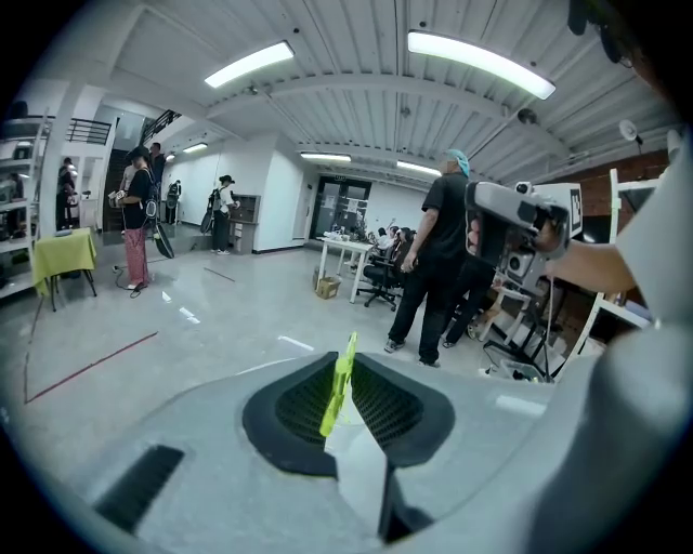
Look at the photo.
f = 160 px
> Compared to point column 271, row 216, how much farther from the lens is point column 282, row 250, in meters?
0.8 m.
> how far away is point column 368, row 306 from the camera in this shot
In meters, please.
2.1 m.
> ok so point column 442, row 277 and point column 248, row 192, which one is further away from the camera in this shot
Point column 248, row 192.
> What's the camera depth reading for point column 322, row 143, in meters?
3.3 m.
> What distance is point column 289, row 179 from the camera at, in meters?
3.6 m.
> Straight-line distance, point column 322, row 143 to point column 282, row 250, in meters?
2.9 m.
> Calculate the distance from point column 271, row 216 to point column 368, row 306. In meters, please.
3.0 m.
